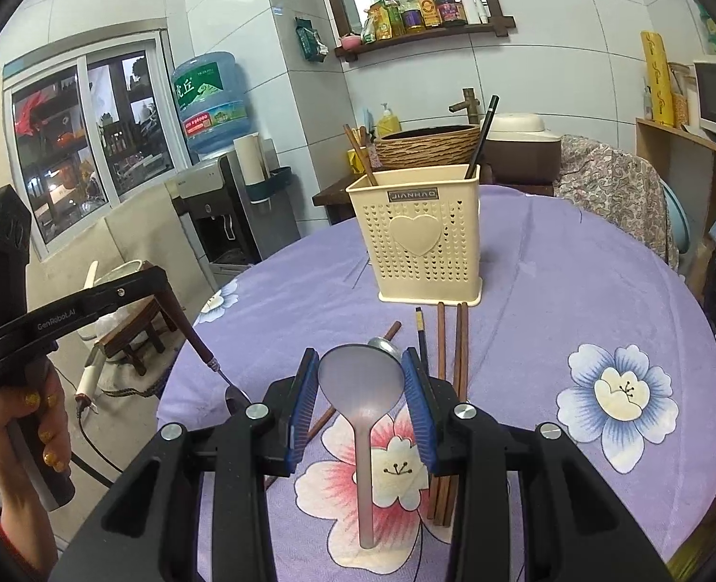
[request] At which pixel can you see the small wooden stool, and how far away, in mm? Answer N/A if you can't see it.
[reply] x=129, y=329, 480 millimeters
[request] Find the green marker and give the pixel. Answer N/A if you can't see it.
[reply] N/A
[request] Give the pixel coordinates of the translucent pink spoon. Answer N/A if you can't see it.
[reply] x=362, y=384
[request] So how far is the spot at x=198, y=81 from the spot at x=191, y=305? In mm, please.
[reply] Around 890 millimeters.
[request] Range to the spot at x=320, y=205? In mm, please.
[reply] Around 1007 millimeters.
